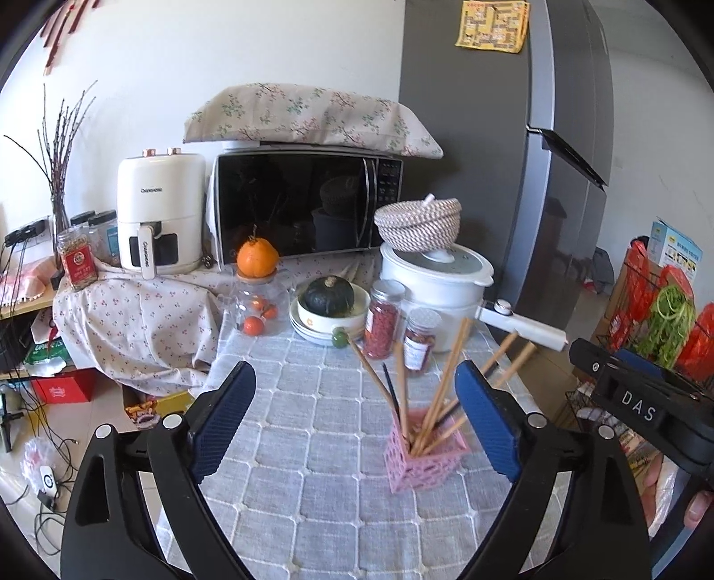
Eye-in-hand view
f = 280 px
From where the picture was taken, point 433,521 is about 240 mm away.
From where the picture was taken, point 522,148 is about 507 mm away.
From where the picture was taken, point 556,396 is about 800 mm away.
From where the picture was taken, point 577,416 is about 465 mm away.
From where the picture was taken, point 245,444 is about 326 mm away.
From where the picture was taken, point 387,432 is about 374 mm away.
